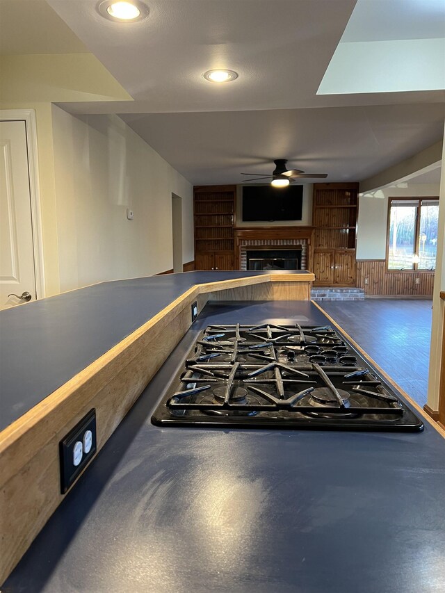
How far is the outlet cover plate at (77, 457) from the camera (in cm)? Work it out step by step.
Opposite edges: (94, 408), (61, 494)
True size ≈ 14.9 cm
Size in the image = sqrt((94 - 61)^2 + (494 - 408)^2) = 92 px
Focal length ≈ 390 px
Distance = focal length * true size / size in the image = 390 * 14.9 / 92 = 63.2 cm
